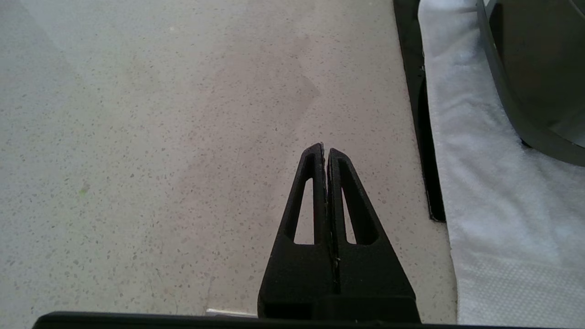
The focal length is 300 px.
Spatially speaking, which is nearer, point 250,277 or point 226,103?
point 250,277

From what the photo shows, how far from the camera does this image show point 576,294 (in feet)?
0.849

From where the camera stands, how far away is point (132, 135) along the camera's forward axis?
1.126 ft

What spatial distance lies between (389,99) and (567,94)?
17.8 cm

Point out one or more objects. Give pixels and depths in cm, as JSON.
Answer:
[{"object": "speckled counter", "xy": [137, 137], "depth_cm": 34.2}]

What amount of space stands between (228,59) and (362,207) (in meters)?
0.378

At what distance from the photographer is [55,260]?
0.271m

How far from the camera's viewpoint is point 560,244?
0.916ft

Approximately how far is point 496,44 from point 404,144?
6.28 inches

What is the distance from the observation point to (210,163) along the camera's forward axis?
0.328 meters

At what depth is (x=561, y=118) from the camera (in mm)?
293

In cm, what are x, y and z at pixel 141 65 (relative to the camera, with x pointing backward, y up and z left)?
(-40.5, 14.3, 20.7)

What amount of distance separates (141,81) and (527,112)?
1.485 ft

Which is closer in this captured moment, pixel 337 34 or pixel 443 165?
pixel 443 165

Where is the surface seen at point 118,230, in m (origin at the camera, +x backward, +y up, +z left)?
(-0.286, -0.060, 0.169)

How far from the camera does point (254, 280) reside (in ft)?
0.876

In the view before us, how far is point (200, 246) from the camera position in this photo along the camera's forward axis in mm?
281
